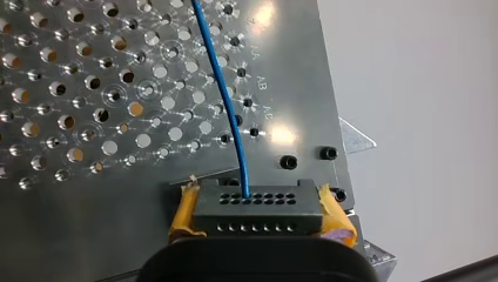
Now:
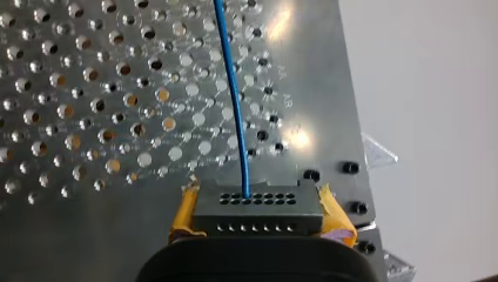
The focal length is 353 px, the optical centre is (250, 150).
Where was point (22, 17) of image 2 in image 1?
out of view
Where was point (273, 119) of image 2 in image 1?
[247, 103]
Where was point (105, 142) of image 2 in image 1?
[66, 129]
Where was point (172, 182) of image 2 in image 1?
[141, 171]
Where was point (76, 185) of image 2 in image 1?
[37, 175]
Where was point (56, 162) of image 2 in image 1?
[13, 151]
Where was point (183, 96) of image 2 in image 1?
[150, 79]
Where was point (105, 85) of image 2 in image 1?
[64, 67]
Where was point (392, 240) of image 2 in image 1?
[372, 227]
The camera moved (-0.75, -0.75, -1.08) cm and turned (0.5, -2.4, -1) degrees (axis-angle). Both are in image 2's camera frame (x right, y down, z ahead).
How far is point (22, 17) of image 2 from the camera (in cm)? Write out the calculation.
In image 1: out of view, so can't triangulate
Depth by eye ≈ 21.5 cm
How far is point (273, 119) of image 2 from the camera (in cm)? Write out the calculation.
In image 1: (247, 103)
Lens distortion: small
Corrected for the turn = (247, 103) rotated by (-0.5, 2.4, 1) degrees = (263, 106)
Shift in y = 106 - 119 = -13 px
Pixels from centre = 106 - 150 = -44 px
Depth = (focal length * move down - pixels from centre * move ahead) / shift = (353 * (-0.75) - (-44) * (-1.08)) / (-13) = (-264.75 - 47.52) / (-13) = -312.27 / (-13) = 24.0 cm
